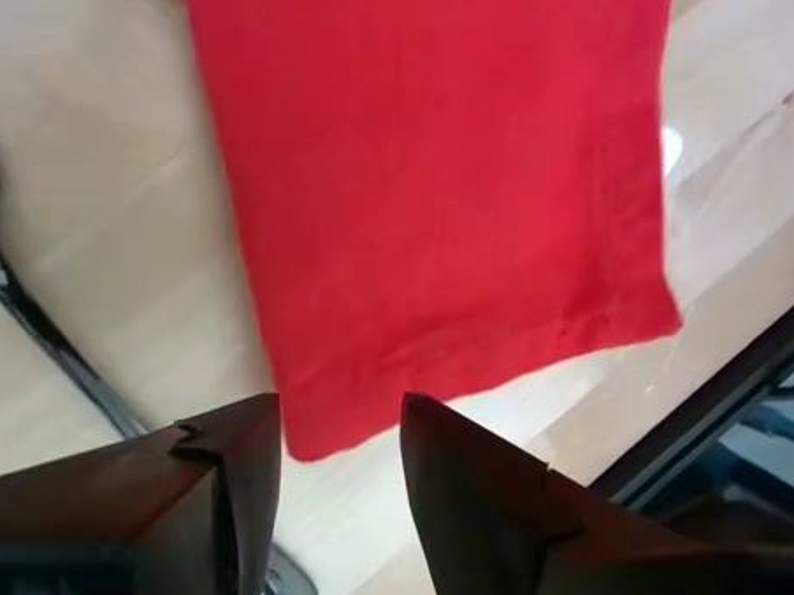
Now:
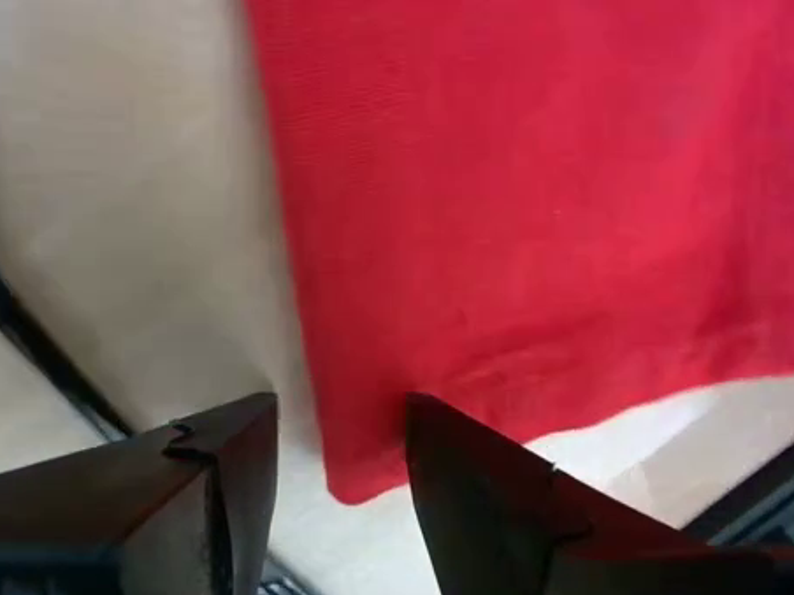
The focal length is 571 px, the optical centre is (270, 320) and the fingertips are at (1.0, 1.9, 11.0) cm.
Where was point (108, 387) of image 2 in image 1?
[107, 371]
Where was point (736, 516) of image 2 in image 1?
[640, 466]
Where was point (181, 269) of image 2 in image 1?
[160, 277]
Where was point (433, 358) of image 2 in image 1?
[362, 341]
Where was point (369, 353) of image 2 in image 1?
[312, 340]
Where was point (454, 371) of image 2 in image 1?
[380, 352]
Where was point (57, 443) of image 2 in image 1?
[65, 418]
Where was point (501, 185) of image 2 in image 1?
[404, 206]
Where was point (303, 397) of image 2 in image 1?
[261, 372]
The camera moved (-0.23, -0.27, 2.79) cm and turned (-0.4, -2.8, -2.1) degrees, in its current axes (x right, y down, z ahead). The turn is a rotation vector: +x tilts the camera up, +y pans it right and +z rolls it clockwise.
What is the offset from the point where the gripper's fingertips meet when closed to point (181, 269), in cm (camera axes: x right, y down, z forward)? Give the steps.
Same point in image 1: (160, 277)
Lens distortion: small
With the camera's turn undone = (160, 277) rotated by (0.4, 2.8, 2.1) degrees = (190, 270)
Parallax in x = 190 − 181 = 9 px, too small to triangulate
Depth by eye ≈ 9.7 cm
Right of the camera = (x − centre x) × depth / focal length = (181 − 270) × 9.7 / 571 = -1.5 cm
Down from the camera = (y − centre y) × depth / focal length = (269 − 320) × 9.7 / 571 = -0.9 cm
From the fingertips = (right, down, depth) − fingertips = (-1.5, -0.9, 9.7) − (1.0, 1.9, 11.0) = (-2.5, -2.8, -1.3) cm
Between the fingers? no
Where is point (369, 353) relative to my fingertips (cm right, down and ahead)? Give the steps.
Same point in image 1: (312, 340)
Lens distortion: small
With the camera's turn undone = (312, 340) rotated by (0.4, 2.8, 2.1) degrees = (339, 338)
Parallax in x = 339 − 369 = -30 px
Pixels from centre = 339 − 270 = 69 px
Depth = (focal length × move right − pixels from centre × move ahead) / parallax = (571 × (-0.23) − 69 × 2.79) / (-30) = (-131.33 − 192.51) / (-30) = -323.84 / (-30) = 10.8 cm
Right of the camera = (x − centre x) × depth / focal length = (369 − 270) × 10.8 / 571 = 1.9 cm
Down from the camera = (y − centre y) × depth / focal length = (353 − 320) × 10.8 / 571 = 0.6 cm
From the fingertips = (right, down, depth) − fingertips = (1.9, 0.6, 10.8) − (1.0, 1.9, 11.0) = (0.9, -1.3, -0.2) cm
Between the fingers? maybe
